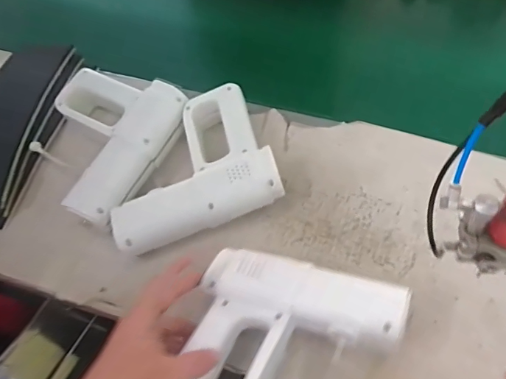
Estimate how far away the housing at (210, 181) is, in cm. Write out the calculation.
Endpoints: (110, 220), (272, 151)
Actual span ≈ 23.2 cm
Apparent span = sqrt((272 - 110)^2 + (220 - 151)^2) = 176 px
Focal length ≈ 440 px
Distance from the camera = focal length * actual span / apparent span = 440 * 23.2 / 176 = 58.0 cm
